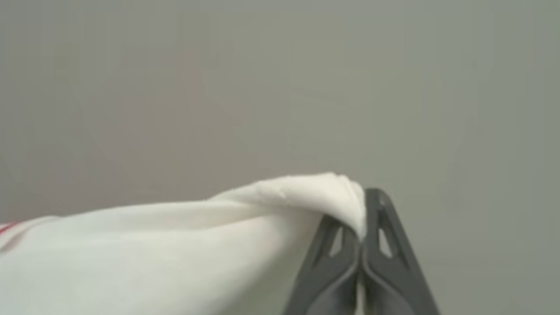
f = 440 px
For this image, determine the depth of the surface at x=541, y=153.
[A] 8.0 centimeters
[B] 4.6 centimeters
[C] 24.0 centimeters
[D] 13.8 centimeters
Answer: [C]
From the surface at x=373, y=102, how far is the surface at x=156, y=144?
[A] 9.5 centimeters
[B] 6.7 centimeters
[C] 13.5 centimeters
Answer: [C]
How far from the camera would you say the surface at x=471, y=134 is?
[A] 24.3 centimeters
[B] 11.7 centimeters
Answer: [A]
